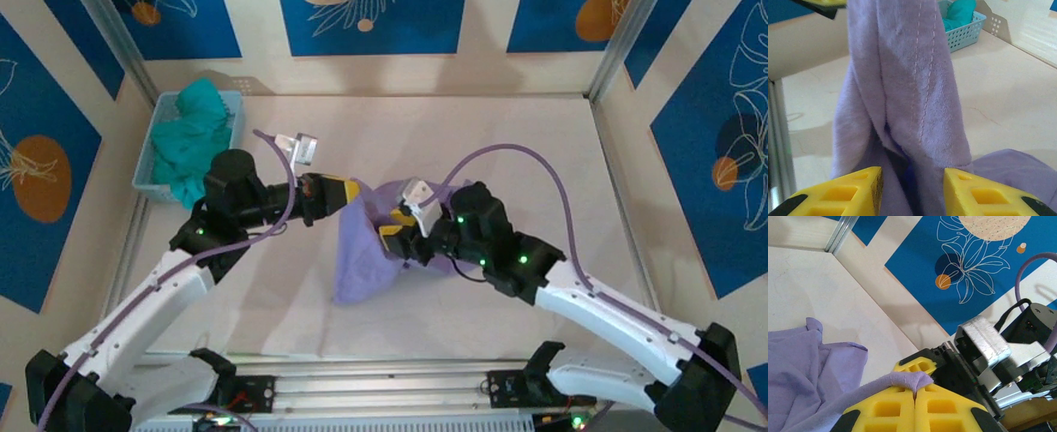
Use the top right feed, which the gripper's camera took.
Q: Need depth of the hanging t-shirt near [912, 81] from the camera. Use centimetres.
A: 8.5 centimeters
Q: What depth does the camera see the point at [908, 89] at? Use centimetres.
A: 8.7 centimeters
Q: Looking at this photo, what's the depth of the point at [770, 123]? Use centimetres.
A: 44.5 centimeters
